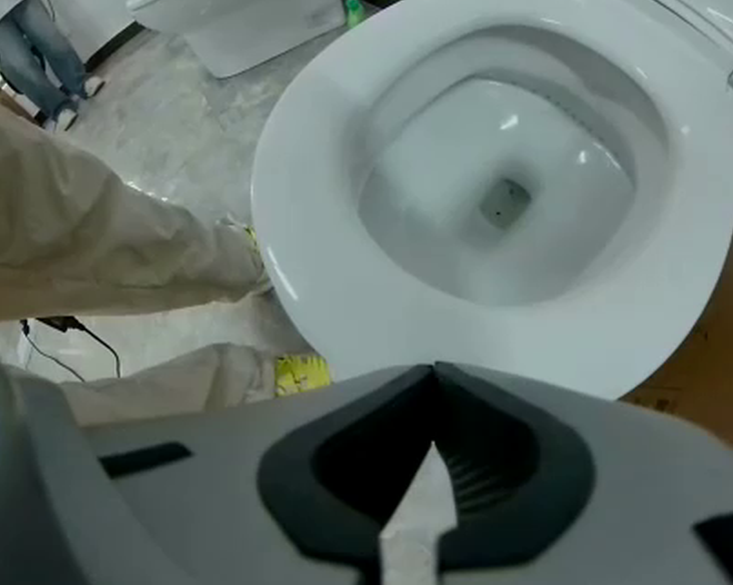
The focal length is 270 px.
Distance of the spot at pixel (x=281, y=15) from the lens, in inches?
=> 25.6in
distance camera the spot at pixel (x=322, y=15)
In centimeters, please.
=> 70.5cm
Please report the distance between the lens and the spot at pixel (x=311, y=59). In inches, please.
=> 29.4in
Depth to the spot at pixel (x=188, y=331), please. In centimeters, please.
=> 64.7cm
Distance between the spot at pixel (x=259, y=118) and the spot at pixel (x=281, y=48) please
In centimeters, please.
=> 34.7cm
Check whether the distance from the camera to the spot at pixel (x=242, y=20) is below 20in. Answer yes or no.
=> no
